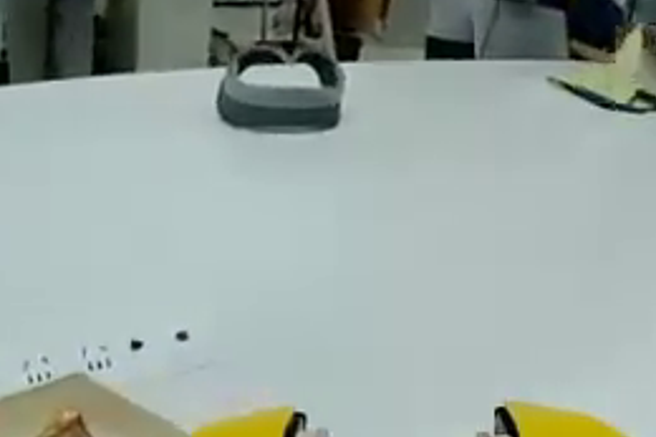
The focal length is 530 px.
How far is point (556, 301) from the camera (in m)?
0.440
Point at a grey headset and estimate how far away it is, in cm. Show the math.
Pixel: (258, 107)
Edge pixels: (224, 83), (342, 96)
Apparent span = √((342 - 224)² + (96 - 83)²) = 119 px
True span ≈ 15.5 cm
Distance from the camera = focal length × true span / apparent span = 530 × 15.5 / 119 = 69.0 cm
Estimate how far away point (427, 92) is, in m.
0.951
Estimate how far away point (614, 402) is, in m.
0.334
